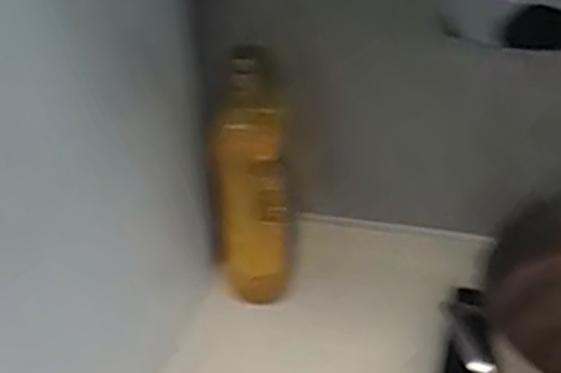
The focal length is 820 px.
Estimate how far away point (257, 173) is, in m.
0.87
